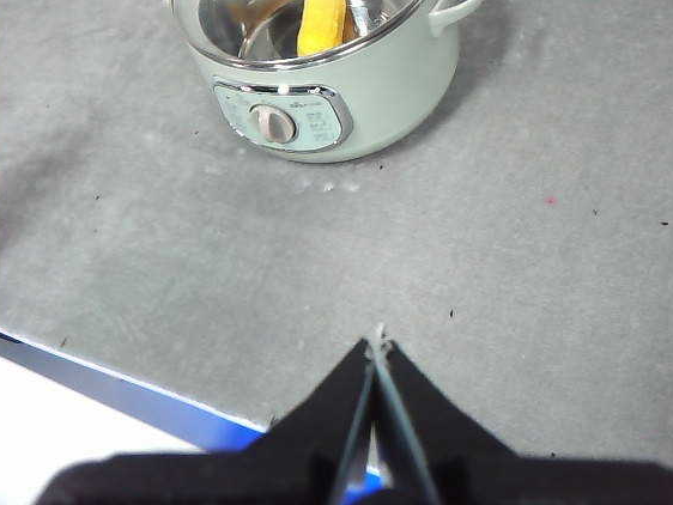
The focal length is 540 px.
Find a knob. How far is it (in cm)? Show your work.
Position in the image: (271, 121)
Edge pixels: (258, 104), (289, 140)
Span in pixels = sqrt((289 - 258)^2 + (140 - 104)^2) = 48 px
Actual span: about 3.9 cm
Distance = focal length * actual span / span in pixels = 540 * 3.9 / 48 = 43.9 cm
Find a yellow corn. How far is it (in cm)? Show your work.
Position in the image: (321, 29)
Edge pixels: (303, 12), (344, 16)
Span in pixels = sqrt((344 - 303)^2 + (16 - 12)^2) = 41 px
Actual span: about 3.9 cm
Distance = focal length * actual span / span in pixels = 540 * 3.9 / 41 = 51.4 cm
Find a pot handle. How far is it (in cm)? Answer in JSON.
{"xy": [444, 17], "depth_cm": 42.8}
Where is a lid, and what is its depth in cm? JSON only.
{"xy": [236, 8], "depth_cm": 53.4}
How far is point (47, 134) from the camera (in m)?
0.622
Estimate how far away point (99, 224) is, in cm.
54.5
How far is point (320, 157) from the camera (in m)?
0.498
